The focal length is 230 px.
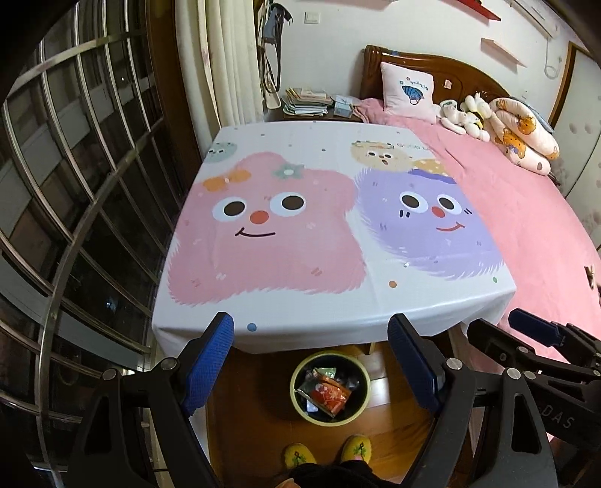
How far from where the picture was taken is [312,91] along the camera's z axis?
4.368ft

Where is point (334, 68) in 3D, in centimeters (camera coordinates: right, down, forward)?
(20.8, -135.8, 130.9)

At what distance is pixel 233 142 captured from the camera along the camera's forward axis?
626mm

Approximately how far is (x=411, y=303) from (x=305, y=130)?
0.602 meters

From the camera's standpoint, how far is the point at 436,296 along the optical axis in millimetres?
346

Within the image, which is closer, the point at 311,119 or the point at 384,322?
the point at 384,322

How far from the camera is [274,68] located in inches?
45.60

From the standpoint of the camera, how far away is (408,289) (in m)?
0.354

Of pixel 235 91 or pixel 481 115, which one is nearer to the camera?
pixel 235 91

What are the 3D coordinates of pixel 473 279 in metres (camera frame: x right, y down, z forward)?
(0.325, 0.055, 0.364)

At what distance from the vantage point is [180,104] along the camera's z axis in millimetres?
730

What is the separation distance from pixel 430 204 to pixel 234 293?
0.462 m

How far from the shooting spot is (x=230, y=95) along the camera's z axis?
754 millimetres

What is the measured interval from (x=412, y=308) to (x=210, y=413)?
901 millimetres

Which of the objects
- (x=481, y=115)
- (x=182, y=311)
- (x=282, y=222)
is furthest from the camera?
(x=481, y=115)

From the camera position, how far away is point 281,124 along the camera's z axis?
70.5cm

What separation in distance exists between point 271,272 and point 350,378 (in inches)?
20.47

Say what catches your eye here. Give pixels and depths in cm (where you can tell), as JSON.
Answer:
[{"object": "orange-red snack packet", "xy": [329, 394], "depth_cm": 61.2}, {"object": "cartoon-monster cloth", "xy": [301, 225], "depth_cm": 42.6}, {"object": "pink bed", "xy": [526, 225]}, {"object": "barred window", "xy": [75, 188]}, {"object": "round bin", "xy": [295, 375]}]
